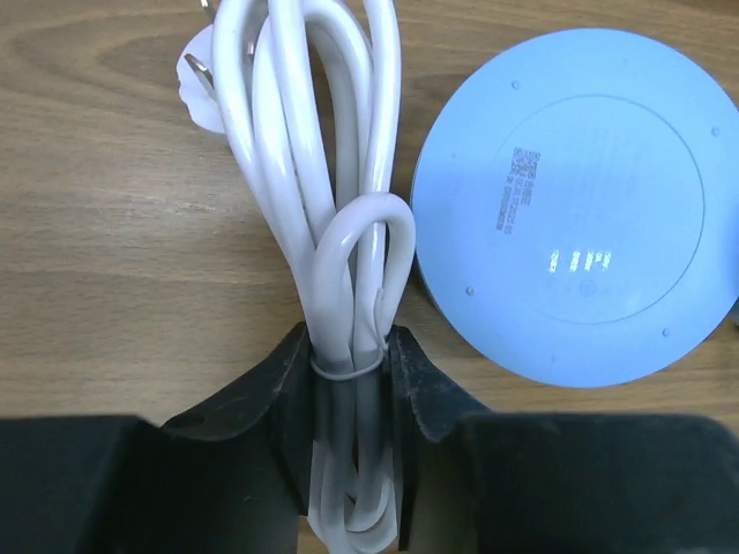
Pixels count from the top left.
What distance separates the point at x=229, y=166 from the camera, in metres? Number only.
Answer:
0.142
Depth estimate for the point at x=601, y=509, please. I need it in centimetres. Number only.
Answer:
3.0
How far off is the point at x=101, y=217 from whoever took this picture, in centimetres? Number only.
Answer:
13.8
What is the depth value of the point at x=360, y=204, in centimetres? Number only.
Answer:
10.5
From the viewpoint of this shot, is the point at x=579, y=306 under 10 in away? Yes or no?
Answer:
Yes
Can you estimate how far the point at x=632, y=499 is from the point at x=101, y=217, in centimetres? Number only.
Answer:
15.2
